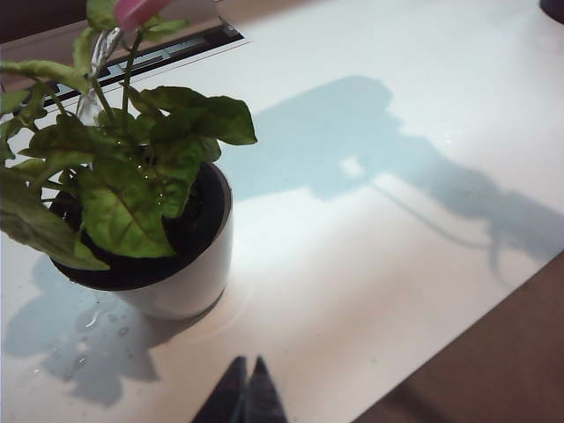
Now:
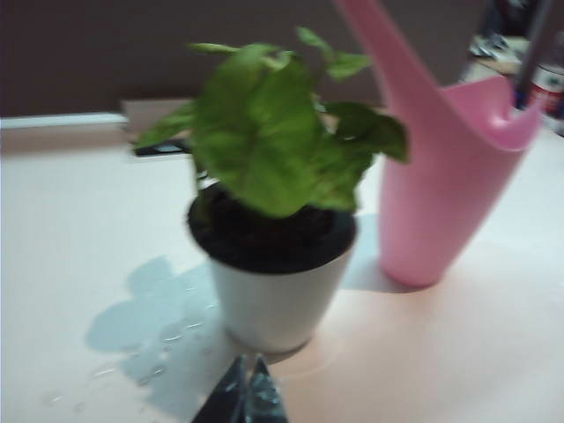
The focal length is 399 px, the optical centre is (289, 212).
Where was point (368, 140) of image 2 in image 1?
[199, 133]
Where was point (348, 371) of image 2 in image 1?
[260, 317]
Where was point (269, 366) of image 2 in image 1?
[185, 331]
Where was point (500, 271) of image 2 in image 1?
[405, 174]
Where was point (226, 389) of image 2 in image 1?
on the gripper
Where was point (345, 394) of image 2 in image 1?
[257, 341]
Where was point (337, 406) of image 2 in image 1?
[250, 354]
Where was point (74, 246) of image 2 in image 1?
out of view
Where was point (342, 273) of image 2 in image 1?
[226, 246]
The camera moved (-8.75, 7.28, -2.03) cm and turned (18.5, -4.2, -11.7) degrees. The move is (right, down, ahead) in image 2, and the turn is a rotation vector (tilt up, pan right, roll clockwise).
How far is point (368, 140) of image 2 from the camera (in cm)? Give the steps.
In image 1: (199, 133)
Lens distortion: small
Corrected for the turn = (199, 133) rotated by (-18.5, 4.2, 11.7) degrees = (235, 249)
Shift in x = 235 - 368 = -133 px
Pixels from centre = 235 - 289 = -54 px
Depth = (focal length × move right - pixels from centre × move ahead) / shift = (399 × (-8.75) - (-54) × (-2.03)) / (-133) = (-3491.25 - 109.62) / (-133) = -3600.87 / (-133) = 27.1 cm
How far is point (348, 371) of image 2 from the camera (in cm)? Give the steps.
In image 1: (260, 317)
Lens distortion: small
Corrected for the turn = (260, 317) rotated by (-18.5, 4.2, 11.7) degrees = (249, 465)
Shift in x = 249 - 348 = -99 px
Pixels from centre = 249 - 289 = -40 px
Depth = (focal length × move right - pixels from centre × move ahead) / shift = (399 × (-8.75) - (-40) × (-2.03)) / (-99) = (-3491.25 - 81.2) / (-99) = -3572.45 / (-99) = 36.1 cm
